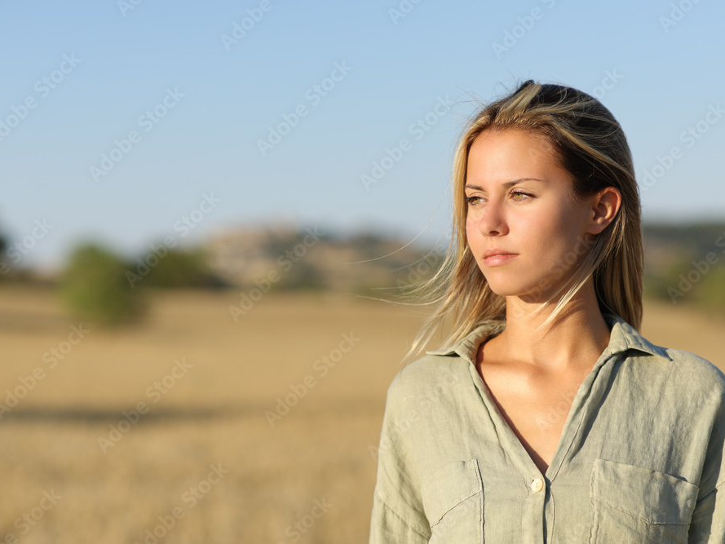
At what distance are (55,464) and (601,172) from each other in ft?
32.5

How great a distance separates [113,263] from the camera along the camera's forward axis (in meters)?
54.1

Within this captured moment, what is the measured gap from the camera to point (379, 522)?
95.4 inches

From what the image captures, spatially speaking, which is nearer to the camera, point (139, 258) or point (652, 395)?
point (652, 395)

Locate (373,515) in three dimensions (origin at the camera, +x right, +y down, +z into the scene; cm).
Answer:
(4, 80, 246)

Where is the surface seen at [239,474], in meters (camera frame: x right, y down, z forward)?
(-1.66, 2.73, 10.02)

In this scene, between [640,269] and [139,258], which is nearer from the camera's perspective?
[640,269]

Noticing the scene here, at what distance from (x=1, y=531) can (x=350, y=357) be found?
30.0 metres

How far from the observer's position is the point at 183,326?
57.2 meters

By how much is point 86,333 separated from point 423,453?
174ft

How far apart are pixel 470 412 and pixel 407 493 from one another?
38cm

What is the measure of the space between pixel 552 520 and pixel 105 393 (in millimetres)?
22358

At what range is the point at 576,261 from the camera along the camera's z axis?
2.35 meters

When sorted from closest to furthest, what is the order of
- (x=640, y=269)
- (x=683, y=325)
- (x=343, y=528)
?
(x=640, y=269), (x=343, y=528), (x=683, y=325)

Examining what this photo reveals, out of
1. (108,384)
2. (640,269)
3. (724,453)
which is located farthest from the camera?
(108,384)

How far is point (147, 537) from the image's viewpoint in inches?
280

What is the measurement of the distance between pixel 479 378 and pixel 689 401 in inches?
23.6

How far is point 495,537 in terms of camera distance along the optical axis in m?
2.07

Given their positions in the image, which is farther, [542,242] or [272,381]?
[272,381]

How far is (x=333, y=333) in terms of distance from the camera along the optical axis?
54287 mm

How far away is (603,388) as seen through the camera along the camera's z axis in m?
2.17

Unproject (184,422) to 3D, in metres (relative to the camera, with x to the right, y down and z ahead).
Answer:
(-3.99, 3.37, 16.66)

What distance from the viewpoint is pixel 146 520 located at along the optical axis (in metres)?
7.56
